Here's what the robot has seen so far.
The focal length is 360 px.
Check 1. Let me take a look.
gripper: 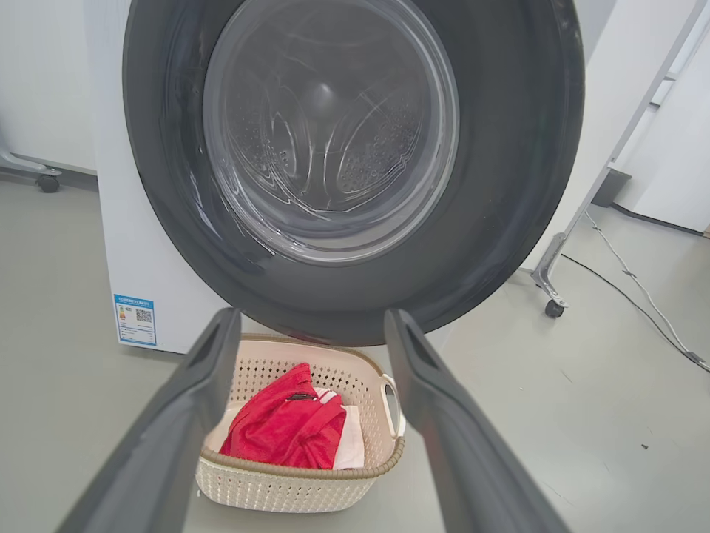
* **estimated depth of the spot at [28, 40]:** 81.1cm
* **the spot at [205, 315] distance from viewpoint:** 54.6cm
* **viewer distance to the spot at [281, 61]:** 44.1cm
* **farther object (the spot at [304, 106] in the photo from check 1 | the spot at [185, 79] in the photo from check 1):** the spot at [304, 106] in the photo from check 1
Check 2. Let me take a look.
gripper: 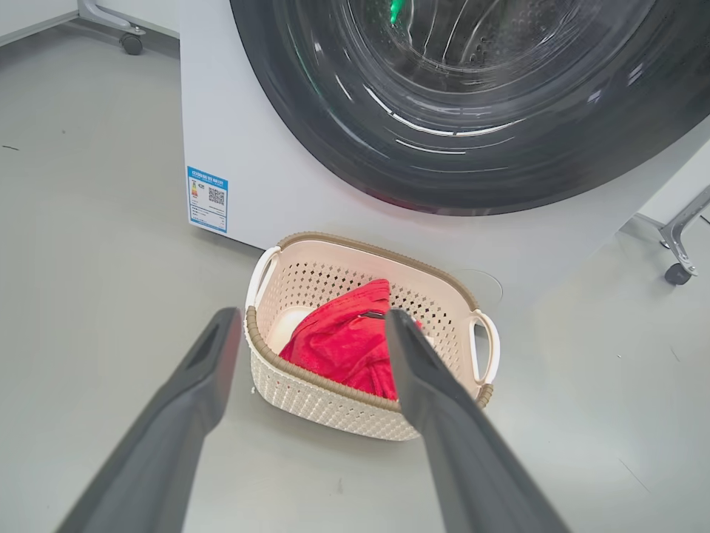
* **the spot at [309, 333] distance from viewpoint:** 44.2cm
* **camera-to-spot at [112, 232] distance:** 51.7cm
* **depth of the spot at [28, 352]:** 37.1cm
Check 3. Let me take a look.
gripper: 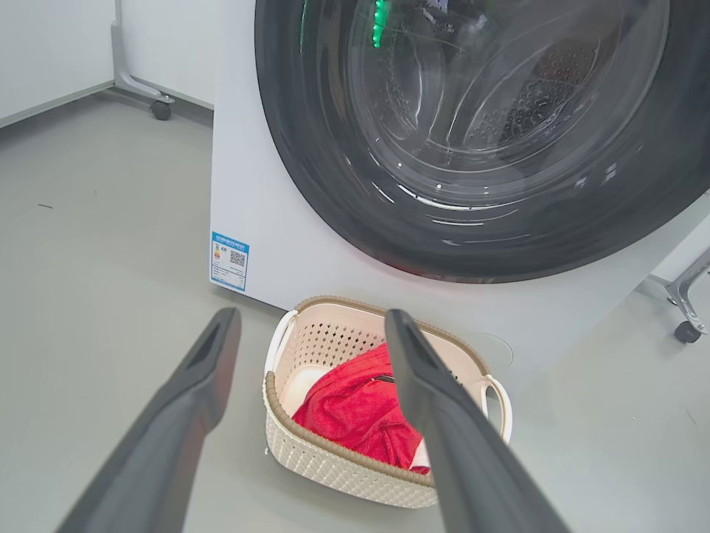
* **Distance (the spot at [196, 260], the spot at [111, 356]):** 23.1cm
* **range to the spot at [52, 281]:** 49.0cm
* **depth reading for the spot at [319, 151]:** 42.8cm
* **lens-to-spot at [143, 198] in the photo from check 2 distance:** 58.1cm
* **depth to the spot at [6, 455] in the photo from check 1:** 39.4cm
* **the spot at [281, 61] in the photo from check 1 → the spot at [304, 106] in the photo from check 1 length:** 5.9cm
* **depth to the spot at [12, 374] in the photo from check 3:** 38.7cm
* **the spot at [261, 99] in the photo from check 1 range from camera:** 45.7cm
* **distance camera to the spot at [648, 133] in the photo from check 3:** 36.4cm
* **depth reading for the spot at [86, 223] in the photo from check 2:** 50.5cm
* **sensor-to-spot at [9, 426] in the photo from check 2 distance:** 32.4cm
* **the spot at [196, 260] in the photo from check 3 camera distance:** 64.2cm
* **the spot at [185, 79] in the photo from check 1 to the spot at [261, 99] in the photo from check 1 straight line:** 9.3cm
